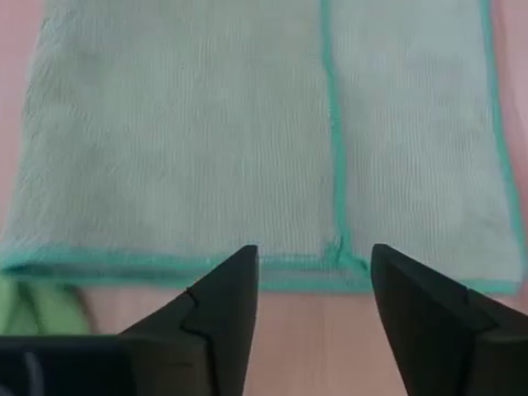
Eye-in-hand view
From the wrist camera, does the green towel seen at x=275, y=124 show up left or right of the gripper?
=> Left.
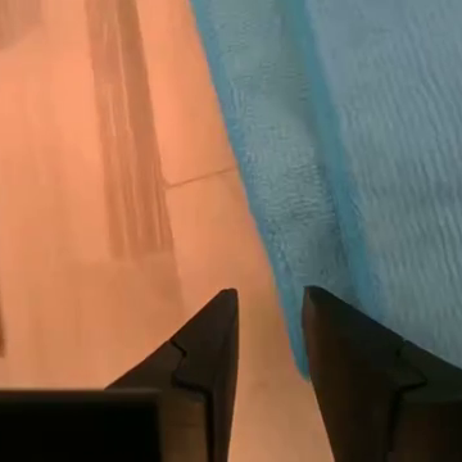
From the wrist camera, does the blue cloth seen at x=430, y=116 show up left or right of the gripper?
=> Right.
